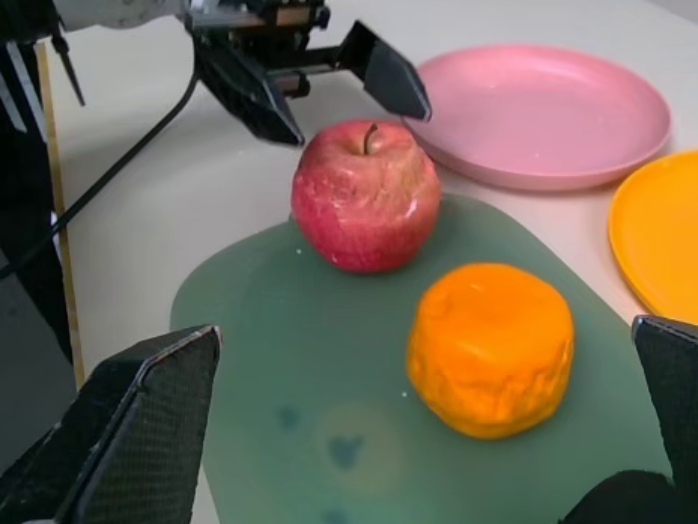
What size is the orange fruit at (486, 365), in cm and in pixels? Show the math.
True size ≈ 7.3 cm
Opposite edges: (468, 433), (514, 266)
Size in pixels = √((514 − 468)² + (433 − 266)²) = 173 px
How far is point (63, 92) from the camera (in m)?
0.492
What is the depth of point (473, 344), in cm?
22.8
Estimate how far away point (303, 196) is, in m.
0.291
